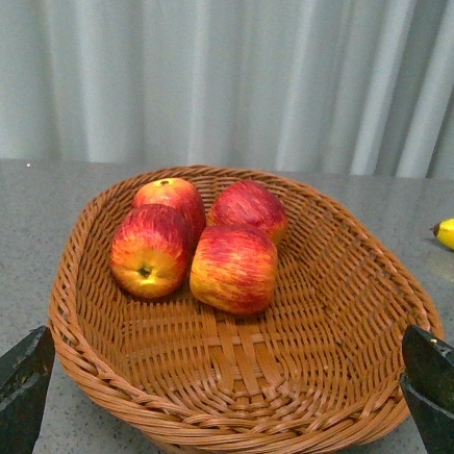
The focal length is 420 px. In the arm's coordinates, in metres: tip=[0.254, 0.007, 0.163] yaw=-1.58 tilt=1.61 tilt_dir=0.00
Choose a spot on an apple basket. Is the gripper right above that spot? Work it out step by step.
Apple basket: pixel (165, 401)
Going straight down, the gripper lands: below the image
Offset right in the image ≈ -0.014 m
Offset up in the image ≈ 0.050 m
Image right, in the arm's axes = (cos(yaw), sin(yaw)) = (cos(-1.58), sin(-1.58)) = (-0.009, -1.000)
Image up, in the arm's axes = (-sin(yaw), cos(yaw)) = (1.000, -0.009)
Move = offset right × image right + offset up × image up = -0.014 × (-0.009, -1.000) + 0.050 × (1.000, -0.009) = (0.050, 0.014) m
New position = tip + move = (0.254, 0.007) + (0.050, 0.014) = (0.304, 0.021) m
Length of the move = √(0.050² + 0.014²) = 0.052 m
Lined up (within 0.02 m)? 0.052 ≥ 0.02, so no
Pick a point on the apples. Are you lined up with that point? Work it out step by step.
Apples: pixel (233, 267)
Going straight down, the gripper lands: below the image
Offset right in the image ≈ 0.028 m
Offset up in the image ≈ 0.171 m
Image right, in the arm's axes = (cos(yaw), sin(yaw)) = (cos(-1.58), sin(-1.58)) = (-0.009, -1.000)
Image up, in the arm's axes = (-sin(yaw), cos(yaw)) = (1.000, -0.009)
Move = offset right × image right + offset up × image up = 0.028 × (-0.009, -1.000) + 0.171 × (1.000, -0.009) = (0.171, -0.030) m
New position = tip + move = (0.254, 0.007) + (0.171, -0.030) = (0.425, -0.023) m
Length of the move = √(0.171² + (-0.030)²) = 0.174 m
Lined up (within 0.02 m)? 0.174 ≥ 0.02, so no
